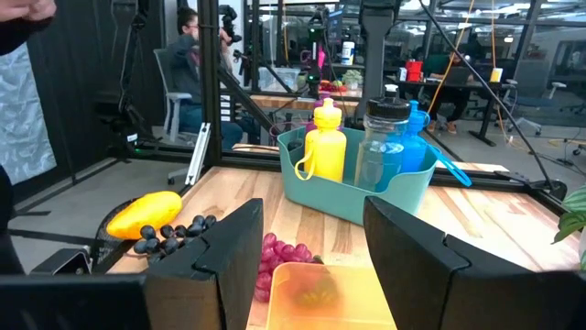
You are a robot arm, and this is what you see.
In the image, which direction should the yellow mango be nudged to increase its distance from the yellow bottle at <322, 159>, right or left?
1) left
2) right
1)

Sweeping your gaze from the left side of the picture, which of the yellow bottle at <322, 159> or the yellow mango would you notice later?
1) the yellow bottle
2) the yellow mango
1)

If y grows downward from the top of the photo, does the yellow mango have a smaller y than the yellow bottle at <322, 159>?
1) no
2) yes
1)

